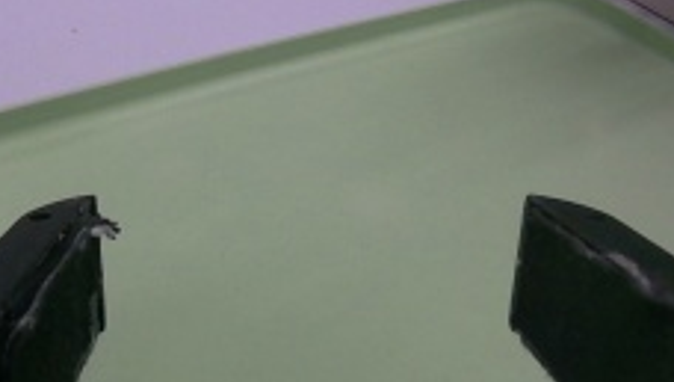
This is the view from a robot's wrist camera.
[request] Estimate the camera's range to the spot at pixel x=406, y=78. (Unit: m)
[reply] 0.322
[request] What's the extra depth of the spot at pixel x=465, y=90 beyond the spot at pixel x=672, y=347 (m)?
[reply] 0.249
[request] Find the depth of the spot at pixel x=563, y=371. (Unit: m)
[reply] 0.095
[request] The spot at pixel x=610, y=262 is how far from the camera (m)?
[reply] 0.086
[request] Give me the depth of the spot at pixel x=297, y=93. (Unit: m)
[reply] 0.299
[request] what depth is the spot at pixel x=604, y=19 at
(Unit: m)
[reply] 0.397
